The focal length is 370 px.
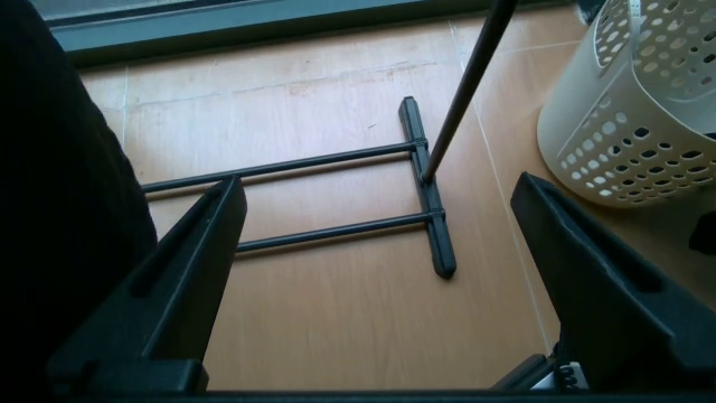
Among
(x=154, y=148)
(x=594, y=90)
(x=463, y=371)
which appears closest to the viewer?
(x=594, y=90)

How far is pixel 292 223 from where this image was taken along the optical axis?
2.508 feet

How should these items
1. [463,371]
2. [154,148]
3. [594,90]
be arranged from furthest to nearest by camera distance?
[154,148]
[463,371]
[594,90]

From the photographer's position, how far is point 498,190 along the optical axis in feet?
2.54

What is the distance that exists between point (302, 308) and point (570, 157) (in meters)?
0.58

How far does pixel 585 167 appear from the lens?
2.173 feet

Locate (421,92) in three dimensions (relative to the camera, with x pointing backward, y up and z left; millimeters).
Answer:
(-862, 256, -161)

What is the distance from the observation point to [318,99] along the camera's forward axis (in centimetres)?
86.6

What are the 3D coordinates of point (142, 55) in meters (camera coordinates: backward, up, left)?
(-0.900, 0.360, 0.522)

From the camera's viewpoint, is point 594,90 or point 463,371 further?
point 463,371

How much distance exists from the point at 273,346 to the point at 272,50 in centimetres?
69.3

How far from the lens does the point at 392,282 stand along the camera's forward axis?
71.9cm

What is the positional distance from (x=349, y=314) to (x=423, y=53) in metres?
0.64

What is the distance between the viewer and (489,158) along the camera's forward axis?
0.80 metres

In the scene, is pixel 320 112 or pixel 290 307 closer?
pixel 290 307

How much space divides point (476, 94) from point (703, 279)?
58.2 centimetres

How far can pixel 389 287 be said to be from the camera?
71.6cm

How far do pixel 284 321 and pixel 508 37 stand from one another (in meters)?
0.85

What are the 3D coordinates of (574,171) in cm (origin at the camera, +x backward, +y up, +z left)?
(-69.6, 5.5, -42.6)

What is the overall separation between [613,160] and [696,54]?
13.58 inches

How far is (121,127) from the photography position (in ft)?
2.83

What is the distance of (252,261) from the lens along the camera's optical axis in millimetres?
743
